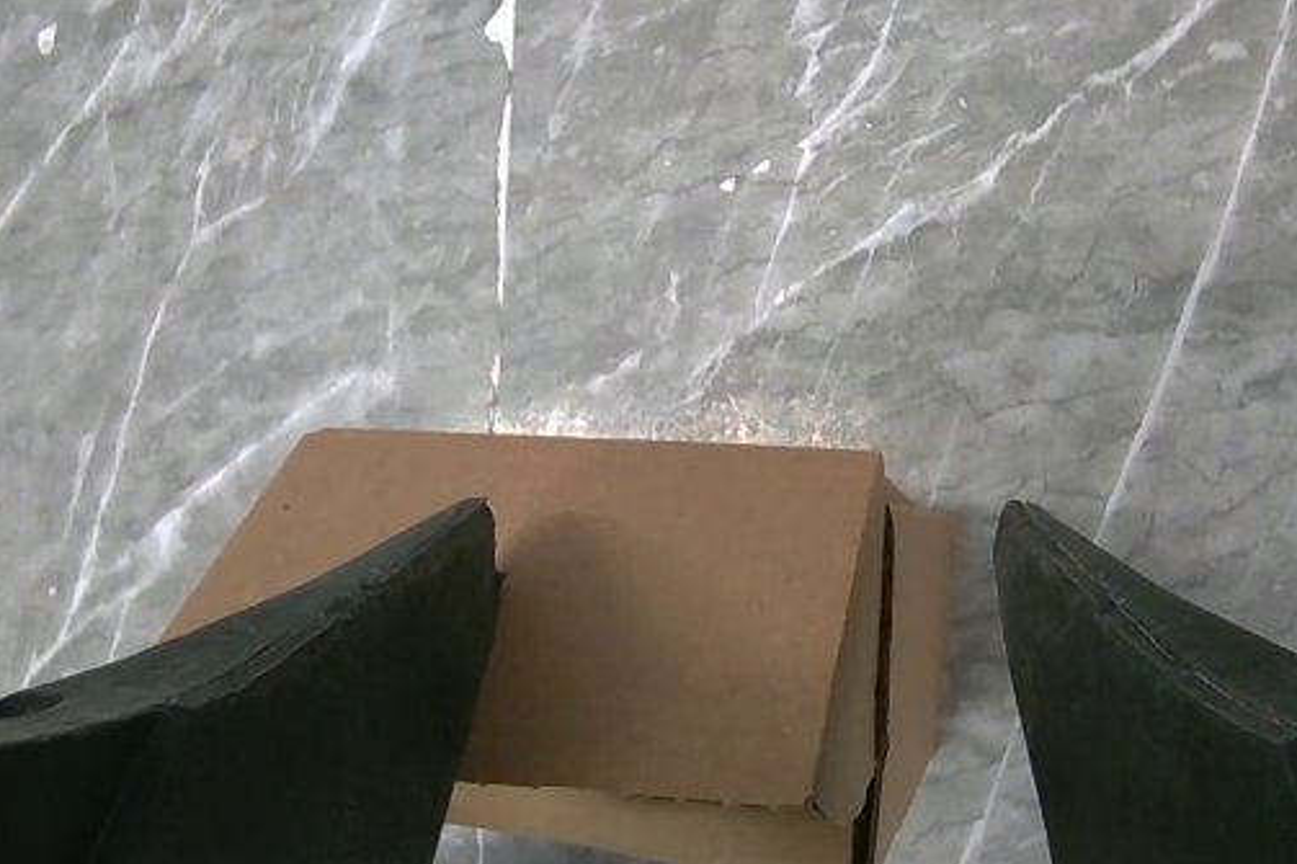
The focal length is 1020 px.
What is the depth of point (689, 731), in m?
0.133
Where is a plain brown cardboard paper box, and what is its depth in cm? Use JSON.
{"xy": [712, 687], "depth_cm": 13.6}
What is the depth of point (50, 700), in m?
0.078
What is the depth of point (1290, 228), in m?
0.244
